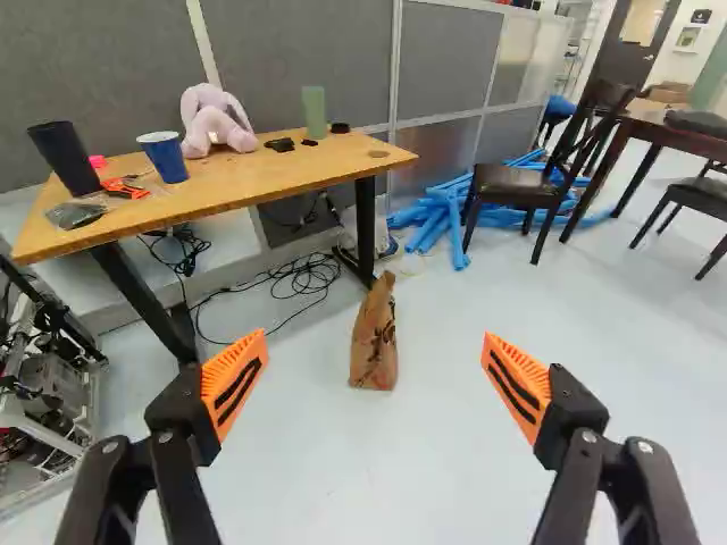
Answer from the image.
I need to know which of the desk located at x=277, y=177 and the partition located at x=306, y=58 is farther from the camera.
The partition
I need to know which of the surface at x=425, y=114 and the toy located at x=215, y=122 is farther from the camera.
The surface at x=425, y=114
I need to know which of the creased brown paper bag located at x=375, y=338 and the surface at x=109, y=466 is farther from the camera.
The creased brown paper bag located at x=375, y=338
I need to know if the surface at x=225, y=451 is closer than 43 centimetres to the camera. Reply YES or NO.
NO
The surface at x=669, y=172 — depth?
Roughly 2965 millimetres
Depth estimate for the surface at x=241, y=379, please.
Roughly 146 millimetres
